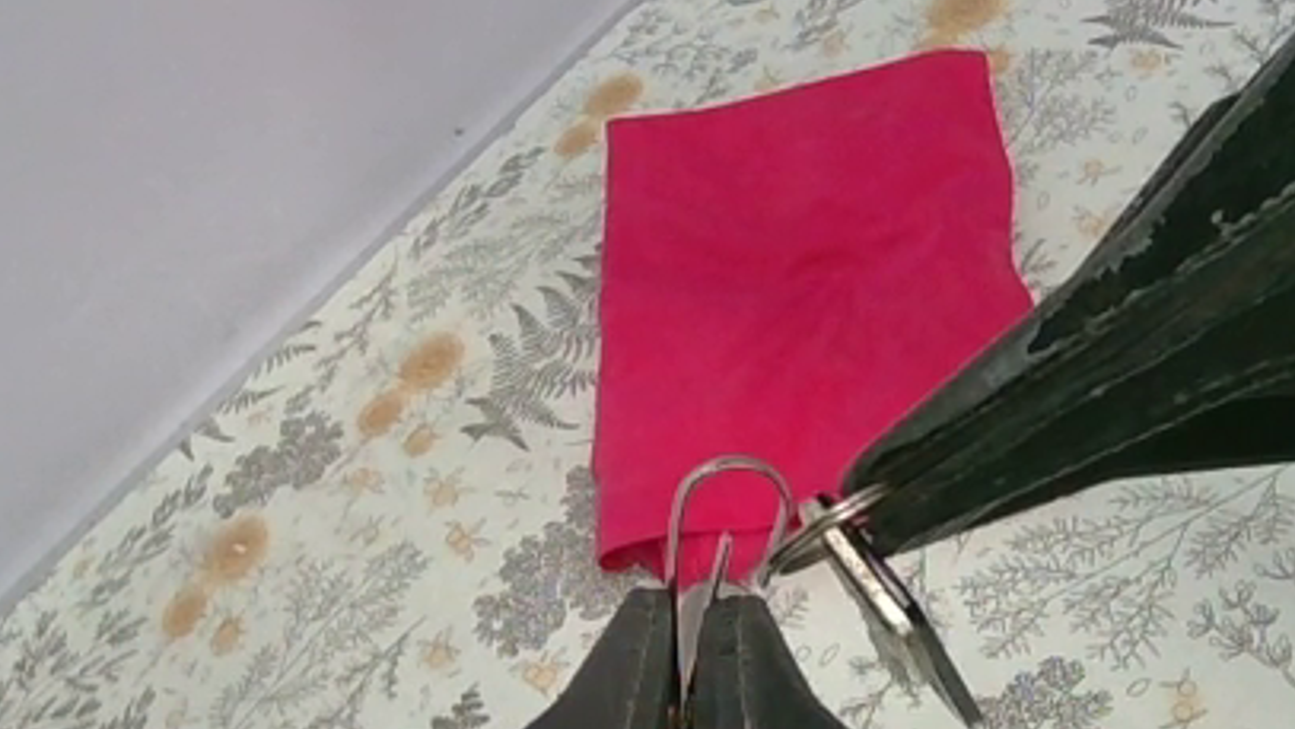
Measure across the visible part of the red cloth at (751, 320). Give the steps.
True size ≈ 20.4 cm
Edges: (602, 353), (1012, 265)
Apparent size = √((1012 - 602)² + (353 - 265)²) = 419 px
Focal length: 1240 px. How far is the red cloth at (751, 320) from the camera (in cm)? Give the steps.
Depth = focal length · true size / apparent size = 1240 · 20.4 / 419 = 60.4 cm
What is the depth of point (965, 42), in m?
0.687
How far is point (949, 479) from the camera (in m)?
0.129
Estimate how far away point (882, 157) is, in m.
0.631
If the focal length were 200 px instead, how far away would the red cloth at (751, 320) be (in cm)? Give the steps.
Depth = focal length · true size / apparent size = 200 · 20.4 / 419 = 9.7 cm
